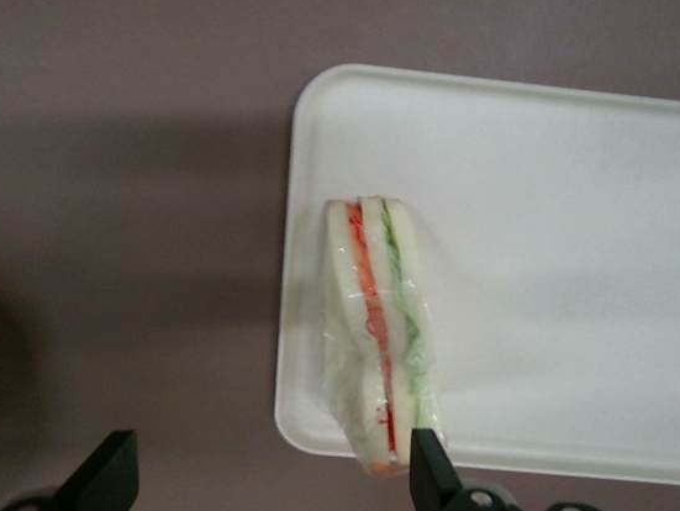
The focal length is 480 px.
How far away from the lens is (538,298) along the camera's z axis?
316 mm

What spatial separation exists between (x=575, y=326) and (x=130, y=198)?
304 millimetres

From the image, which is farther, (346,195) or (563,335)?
(563,335)

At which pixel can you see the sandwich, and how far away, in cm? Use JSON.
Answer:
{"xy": [378, 327], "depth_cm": 25.5}

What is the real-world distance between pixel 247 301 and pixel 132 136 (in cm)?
12.5

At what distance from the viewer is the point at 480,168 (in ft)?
0.95

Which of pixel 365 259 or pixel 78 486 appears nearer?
pixel 78 486

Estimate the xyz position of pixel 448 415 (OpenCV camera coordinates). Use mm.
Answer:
(79, 117, 347)

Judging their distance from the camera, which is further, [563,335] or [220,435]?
[220,435]

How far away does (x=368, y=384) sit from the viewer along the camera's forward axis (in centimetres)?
23.9

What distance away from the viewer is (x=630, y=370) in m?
0.33

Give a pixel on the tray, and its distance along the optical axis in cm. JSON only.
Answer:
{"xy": [560, 265], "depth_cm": 30.8}

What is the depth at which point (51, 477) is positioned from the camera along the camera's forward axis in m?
0.37

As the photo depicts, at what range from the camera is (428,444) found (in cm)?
12.9

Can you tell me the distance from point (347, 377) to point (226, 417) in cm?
14.2

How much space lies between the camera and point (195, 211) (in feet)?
0.99

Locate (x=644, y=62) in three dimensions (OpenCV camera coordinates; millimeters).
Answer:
(172, -109, 269)

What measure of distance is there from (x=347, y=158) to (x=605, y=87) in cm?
15.4

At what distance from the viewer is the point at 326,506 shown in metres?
0.38
